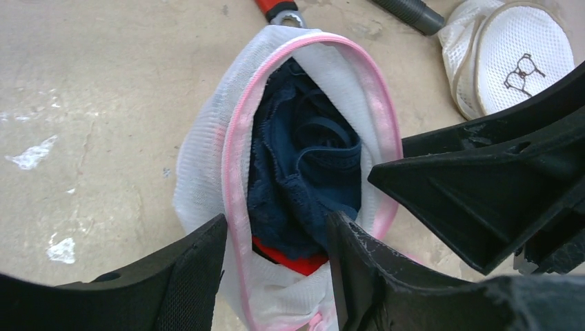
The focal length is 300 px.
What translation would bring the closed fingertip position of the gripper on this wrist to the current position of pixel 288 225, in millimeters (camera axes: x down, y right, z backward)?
(9, 2, -28)

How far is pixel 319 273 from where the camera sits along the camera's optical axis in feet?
0.641

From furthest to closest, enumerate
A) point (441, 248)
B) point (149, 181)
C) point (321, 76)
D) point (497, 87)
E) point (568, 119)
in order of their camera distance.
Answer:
point (497, 87) > point (441, 248) > point (149, 181) > point (321, 76) > point (568, 119)

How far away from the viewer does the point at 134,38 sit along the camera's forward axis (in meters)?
0.238

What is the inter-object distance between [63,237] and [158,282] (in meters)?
0.184

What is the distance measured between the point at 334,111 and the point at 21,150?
0.706 ft

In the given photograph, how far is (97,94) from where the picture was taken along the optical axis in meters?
0.223

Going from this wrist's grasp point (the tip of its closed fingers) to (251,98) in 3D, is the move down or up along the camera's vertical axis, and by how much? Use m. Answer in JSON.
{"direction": "up", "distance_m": 0.057}

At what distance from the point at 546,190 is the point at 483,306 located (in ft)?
0.404

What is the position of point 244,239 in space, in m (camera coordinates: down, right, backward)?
(0.036, -0.027, -0.151)

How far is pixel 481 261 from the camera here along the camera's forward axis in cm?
14.9

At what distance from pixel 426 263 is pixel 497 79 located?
0.230 m

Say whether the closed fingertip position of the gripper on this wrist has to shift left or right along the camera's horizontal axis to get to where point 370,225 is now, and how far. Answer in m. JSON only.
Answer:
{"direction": "right", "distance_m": 0.056}

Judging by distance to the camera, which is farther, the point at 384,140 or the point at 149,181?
the point at 149,181

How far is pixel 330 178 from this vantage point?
0.606 feet

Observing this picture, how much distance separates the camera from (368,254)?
0.094 meters

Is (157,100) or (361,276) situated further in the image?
(157,100)

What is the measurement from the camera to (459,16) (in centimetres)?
34.3

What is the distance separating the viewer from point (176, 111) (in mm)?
241

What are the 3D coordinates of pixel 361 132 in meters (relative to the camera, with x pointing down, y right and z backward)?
(-0.022, 0.039, -0.179)

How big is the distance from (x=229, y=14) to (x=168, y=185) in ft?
0.534

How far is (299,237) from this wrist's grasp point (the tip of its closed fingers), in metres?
0.038

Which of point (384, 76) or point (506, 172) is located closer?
point (506, 172)

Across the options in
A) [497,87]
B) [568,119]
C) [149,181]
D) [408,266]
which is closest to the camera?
[408,266]

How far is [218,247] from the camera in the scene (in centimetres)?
12.4

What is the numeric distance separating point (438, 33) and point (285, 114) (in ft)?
0.869

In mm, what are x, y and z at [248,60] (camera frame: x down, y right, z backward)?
(-55, -25, -149)
